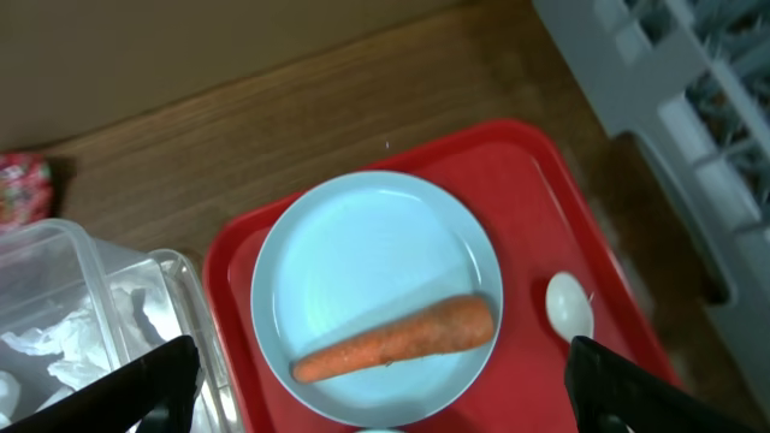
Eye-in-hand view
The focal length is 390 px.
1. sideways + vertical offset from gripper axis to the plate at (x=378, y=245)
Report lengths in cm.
Left 1 centimeter and down 8 centimeters
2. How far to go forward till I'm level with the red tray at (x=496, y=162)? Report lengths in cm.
24 centimeters
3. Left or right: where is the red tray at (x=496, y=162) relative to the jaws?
Right
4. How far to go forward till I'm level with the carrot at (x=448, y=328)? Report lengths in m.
0.13 meters
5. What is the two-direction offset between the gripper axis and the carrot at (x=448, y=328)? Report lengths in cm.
Right 4 centimeters and down 11 centimeters
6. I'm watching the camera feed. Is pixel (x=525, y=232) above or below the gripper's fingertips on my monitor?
Above
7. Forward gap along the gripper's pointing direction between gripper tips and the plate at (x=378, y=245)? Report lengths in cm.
20 centimeters
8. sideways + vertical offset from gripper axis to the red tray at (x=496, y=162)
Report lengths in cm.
Right 9 centimeters and down 3 centimeters
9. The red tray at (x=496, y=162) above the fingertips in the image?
Yes
